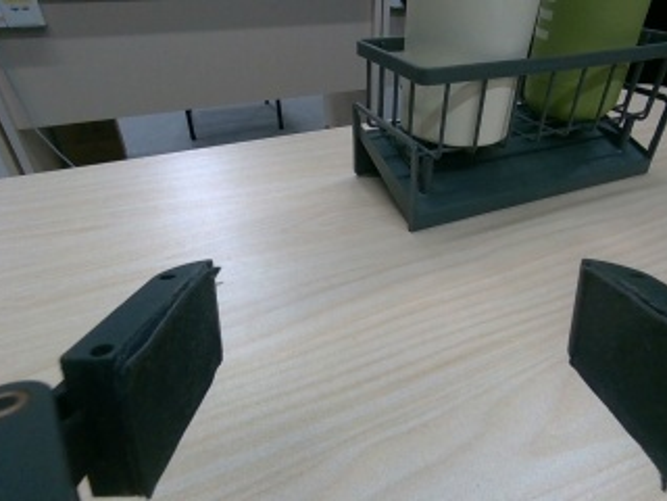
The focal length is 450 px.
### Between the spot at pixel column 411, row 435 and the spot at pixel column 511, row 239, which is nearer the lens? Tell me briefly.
The nearer one is the spot at pixel column 411, row 435.

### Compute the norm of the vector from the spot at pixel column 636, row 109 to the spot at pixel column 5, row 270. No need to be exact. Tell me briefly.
I'd say 62 centimeters.

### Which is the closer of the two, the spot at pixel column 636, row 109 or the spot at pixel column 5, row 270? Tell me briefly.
The closer one is the spot at pixel column 5, row 270.

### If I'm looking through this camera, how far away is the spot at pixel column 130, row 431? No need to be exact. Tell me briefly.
I'd say 7 centimeters.

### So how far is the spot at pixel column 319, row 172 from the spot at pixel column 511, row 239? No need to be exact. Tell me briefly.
They're about 17 centimeters apart.

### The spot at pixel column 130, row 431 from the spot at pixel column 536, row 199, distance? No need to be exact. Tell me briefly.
That's roughly 33 centimeters.

